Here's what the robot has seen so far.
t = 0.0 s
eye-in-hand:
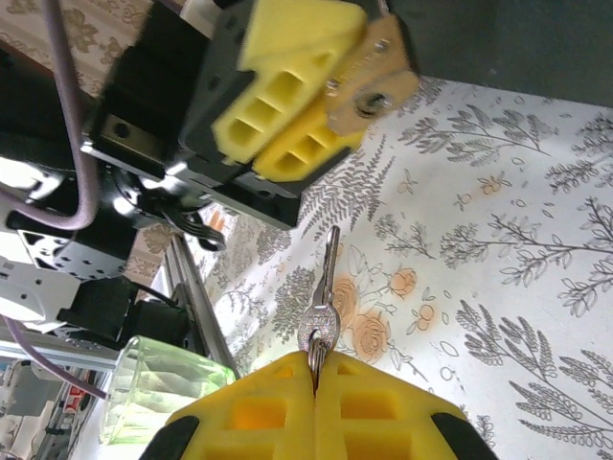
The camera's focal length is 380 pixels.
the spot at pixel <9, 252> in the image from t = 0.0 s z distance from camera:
251 mm
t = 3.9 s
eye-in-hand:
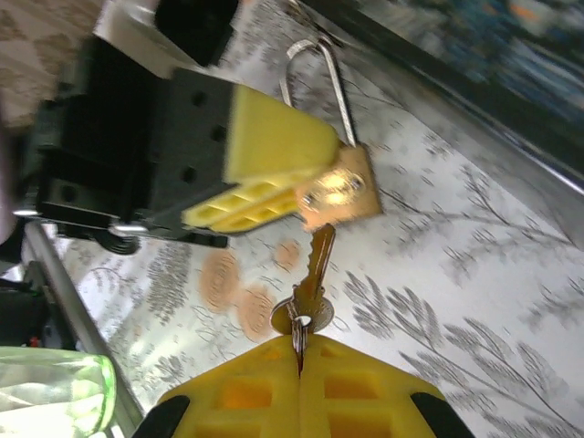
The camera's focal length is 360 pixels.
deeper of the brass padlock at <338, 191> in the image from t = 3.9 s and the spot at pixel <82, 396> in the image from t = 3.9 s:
the spot at pixel <82, 396> in the image from t = 3.9 s
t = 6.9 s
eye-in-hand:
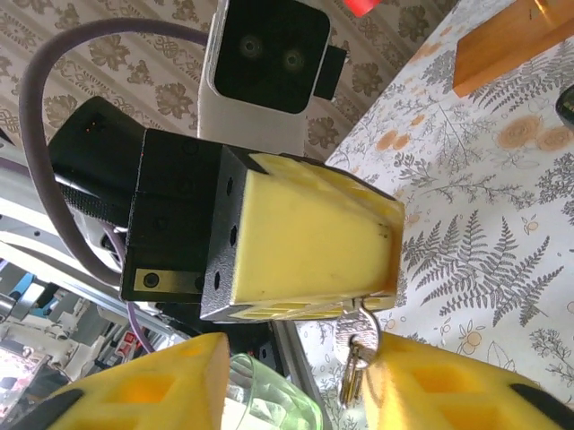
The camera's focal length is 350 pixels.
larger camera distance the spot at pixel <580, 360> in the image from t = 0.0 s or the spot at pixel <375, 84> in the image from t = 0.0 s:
the spot at pixel <580, 360> in the image from t = 0.0 s
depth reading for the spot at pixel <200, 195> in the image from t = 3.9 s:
119 mm
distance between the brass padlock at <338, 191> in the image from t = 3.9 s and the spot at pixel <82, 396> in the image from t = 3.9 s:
260 mm
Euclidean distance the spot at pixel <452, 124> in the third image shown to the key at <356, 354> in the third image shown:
415 mm
